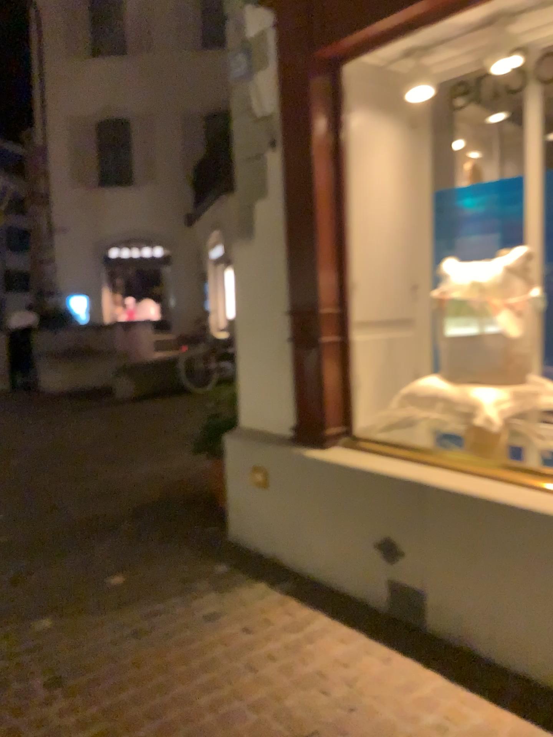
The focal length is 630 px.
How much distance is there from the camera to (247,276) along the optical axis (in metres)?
3.75

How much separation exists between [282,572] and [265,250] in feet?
5.84

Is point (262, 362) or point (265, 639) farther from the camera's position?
point (262, 362)

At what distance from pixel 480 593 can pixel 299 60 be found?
2644mm

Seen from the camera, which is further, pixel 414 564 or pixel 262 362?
pixel 262 362

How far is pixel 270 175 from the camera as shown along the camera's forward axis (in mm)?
3414

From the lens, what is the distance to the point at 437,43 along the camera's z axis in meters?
3.21

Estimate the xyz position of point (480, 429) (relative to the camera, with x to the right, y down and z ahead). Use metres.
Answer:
(0.96, 0.32, 2.93)

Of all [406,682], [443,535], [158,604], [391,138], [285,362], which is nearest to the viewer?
[406,682]

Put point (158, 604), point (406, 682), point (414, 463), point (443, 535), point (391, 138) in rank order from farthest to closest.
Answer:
point (391, 138), point (158, 604), point (414, 463), point (443, 535), point (406, 682)

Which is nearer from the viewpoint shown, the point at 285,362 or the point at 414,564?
the point at 414,564

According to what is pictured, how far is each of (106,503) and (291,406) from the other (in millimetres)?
2021

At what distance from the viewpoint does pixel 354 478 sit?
2.99 metres

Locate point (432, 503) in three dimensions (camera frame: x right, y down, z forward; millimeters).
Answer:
(662, 606, 2645)

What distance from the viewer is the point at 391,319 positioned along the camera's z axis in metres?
3.76

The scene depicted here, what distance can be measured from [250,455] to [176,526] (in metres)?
0.92

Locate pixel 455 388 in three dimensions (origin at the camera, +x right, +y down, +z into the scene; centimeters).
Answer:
(86, 13, 298)

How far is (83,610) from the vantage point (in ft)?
10.4

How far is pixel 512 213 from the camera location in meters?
3.35

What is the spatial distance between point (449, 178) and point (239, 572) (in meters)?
2.91

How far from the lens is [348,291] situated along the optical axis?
11.7ft

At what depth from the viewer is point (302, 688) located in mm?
2432

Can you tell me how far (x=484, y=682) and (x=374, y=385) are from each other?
69.0 inches
